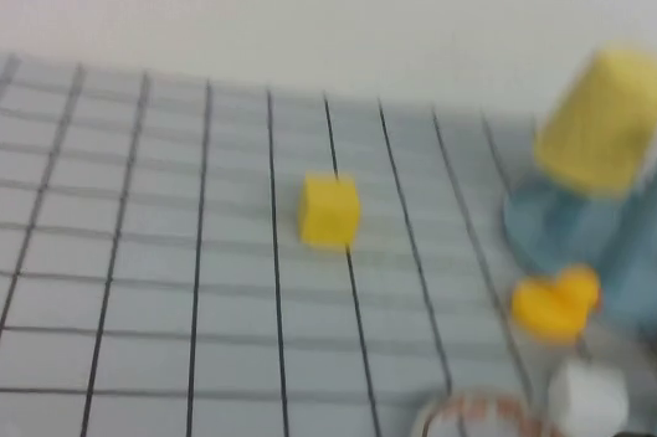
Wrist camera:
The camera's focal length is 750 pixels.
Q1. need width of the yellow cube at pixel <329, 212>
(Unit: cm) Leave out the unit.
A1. 4

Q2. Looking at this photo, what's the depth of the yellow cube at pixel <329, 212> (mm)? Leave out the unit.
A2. 477

